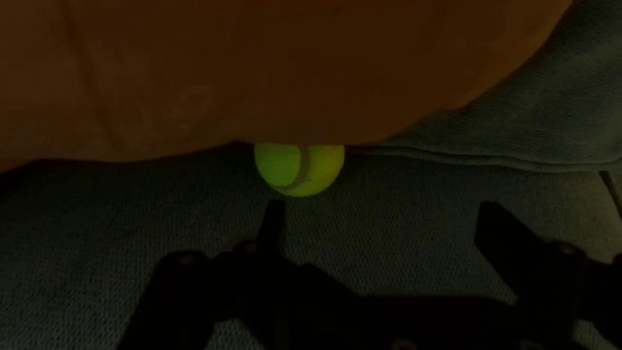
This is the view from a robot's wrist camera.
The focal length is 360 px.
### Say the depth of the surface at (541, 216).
Approximately 25 cm.

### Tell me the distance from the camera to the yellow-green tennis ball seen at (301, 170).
Close to 23 cm.

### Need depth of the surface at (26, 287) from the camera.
I'd say 21 cm.

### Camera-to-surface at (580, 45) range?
Estimated at 20 cm.

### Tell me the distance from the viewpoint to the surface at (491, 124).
Close to 24 cm.

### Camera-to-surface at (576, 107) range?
Estimated at 23 cm.

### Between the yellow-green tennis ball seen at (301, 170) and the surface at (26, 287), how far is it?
Somewhere around 18 cm.

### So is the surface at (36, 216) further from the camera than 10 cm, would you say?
yes

